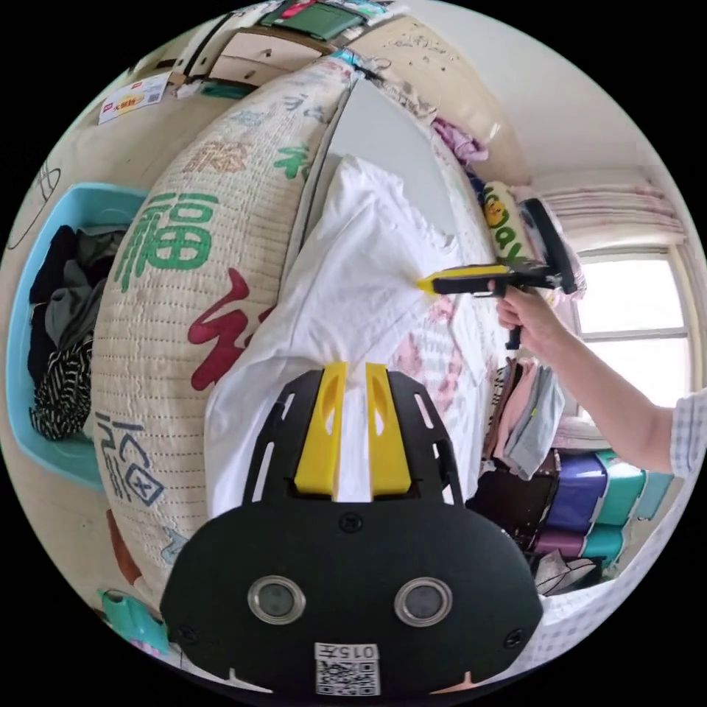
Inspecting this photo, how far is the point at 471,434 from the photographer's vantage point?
483 mm

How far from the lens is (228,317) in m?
0.16

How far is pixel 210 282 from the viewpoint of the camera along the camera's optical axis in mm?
148

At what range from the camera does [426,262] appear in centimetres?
35.7

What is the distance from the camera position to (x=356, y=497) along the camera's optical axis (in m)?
0.22

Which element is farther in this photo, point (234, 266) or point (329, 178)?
point (329, 178)

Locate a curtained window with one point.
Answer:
(633,294)

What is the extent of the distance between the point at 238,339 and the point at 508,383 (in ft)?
2.96

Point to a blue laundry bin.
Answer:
[43, 294]

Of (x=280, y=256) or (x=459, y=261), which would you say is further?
(x=459, y=261)

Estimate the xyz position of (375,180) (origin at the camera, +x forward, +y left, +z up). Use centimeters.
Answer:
(26.9, -3.3, 30.3)

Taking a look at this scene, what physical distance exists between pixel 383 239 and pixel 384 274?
62 mm

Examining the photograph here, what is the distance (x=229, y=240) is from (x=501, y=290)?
30.6 centimetres

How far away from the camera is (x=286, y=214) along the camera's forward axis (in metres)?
0.20

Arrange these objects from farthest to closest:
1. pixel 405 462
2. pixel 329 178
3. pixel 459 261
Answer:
1. pixel 459 261
2. pixel 329 178
3. pixel 405 462

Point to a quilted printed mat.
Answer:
(169,294)

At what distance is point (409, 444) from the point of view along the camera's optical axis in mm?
74

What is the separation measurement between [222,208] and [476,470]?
0.81m

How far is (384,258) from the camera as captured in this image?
0.878 ft

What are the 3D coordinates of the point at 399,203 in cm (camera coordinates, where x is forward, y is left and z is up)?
(31.3, -8.1, 29.0)
